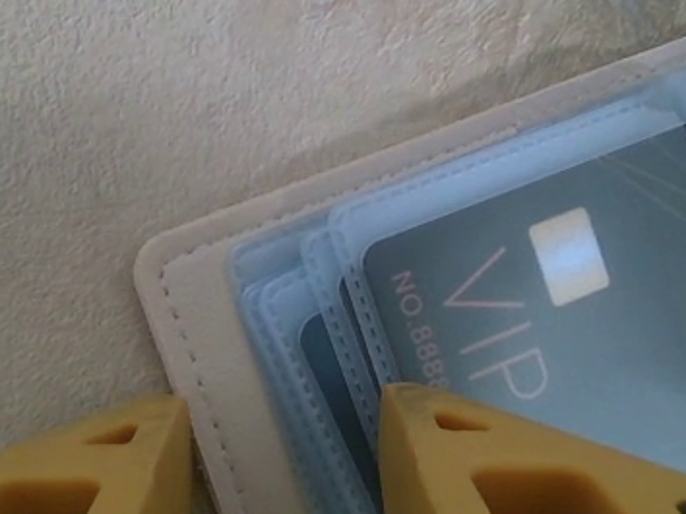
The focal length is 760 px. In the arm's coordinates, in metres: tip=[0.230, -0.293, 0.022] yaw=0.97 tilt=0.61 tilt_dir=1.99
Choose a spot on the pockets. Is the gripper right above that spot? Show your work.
Pockets: at (281, 414)
Spot straight below the gripper: (270, 414)
Offset right in the picture ≈ 0.001 m
Offset up in the picture ≈ 0.000 m
Picture right, in the arm's axes = (cos(yaw), sin(yaw)) = (cos(0.97), sin(0.97)) = (0.565, 0.825)
Picture up, in the arm's axes = (-sin(yaw), cos(yaw)) = (-0.825, 0.565)
Move = offset right × picture right + offset up × picture up = 0.001 × (0.565, 0.825) + 0.000 × (-0.825, 0.565) = (0.001, 0.001) m
New position = tip + move = (0.230, -0.293) + (0.001, 0.001) = (0.231, -0.292) m
Length of the move = √(0.001² + 0.001²) = 0.001 m
Lined up (within 0.02 m)? 0.001 < 0.02, so yes
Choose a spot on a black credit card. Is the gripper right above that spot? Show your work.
Black credit card: at (630, 307)
Spot straight below the gripper: (270, 414)
Offset right in the picture ≈ 0.053 m
Offset up in the picture ≈ 0.012 m
Picture right, in the arm's axes = (cos(yaw), sin(yaw)) = (cos(0.97), sin(0.97)) = (0.565, 0.825)
Picture up, in the arm's axes = (-sin(yaw), cos(yaw)) = (-0.825, 0.565)
Move = offset right × picture right + offset up × picture up = 0.053 × (0.565, 0.825) + 0.012 × (-0.825, 0.565) = (0.020, 0.051) m
New position = tip + move = (0.230, -0.293) + (0.020, 0.051) = (0.250, -0.242) m
Length of the move = √(0.020² + 0.051²) = 0.055 m
Lined up (within 0.02 m)? 0.055 ≥ 0.02, so no
